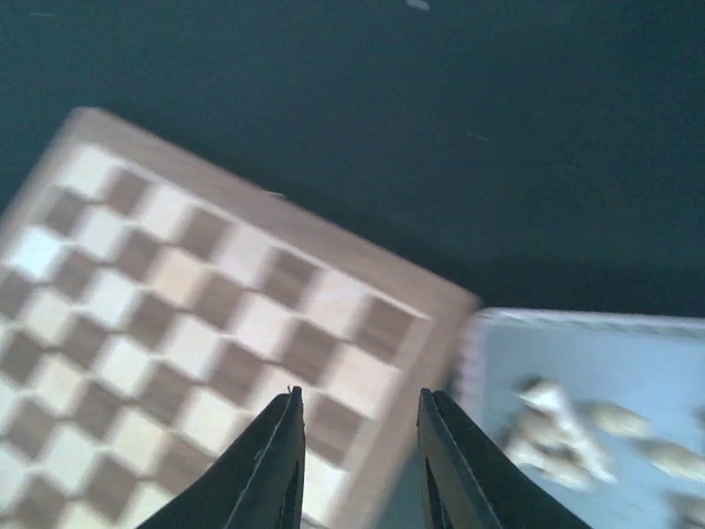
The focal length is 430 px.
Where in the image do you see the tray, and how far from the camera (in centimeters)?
(573, 353), 24.2 centimeters

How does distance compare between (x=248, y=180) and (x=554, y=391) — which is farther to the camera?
(x=248, y=180)

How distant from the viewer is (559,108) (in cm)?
27.7

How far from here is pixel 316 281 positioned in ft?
0.81

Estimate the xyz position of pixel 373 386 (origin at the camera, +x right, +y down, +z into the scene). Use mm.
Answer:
(14, 64, 231)

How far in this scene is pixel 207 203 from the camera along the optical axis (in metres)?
0.27

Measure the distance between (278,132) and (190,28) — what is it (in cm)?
11.9

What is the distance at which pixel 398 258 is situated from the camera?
245 mm

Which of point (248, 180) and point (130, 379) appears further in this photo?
point (248, 180)

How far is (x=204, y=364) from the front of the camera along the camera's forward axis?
0.796 feet

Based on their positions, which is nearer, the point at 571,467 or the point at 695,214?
the point at 571,467

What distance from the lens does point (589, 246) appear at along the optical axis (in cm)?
25.5

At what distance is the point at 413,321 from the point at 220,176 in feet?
0.48

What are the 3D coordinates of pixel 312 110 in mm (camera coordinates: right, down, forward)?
(-25, -107, 296)

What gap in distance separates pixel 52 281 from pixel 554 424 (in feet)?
0.99

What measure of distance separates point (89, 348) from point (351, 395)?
0.16 meters

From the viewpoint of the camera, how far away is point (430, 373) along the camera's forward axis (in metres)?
0.23

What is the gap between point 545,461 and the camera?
22.1cm
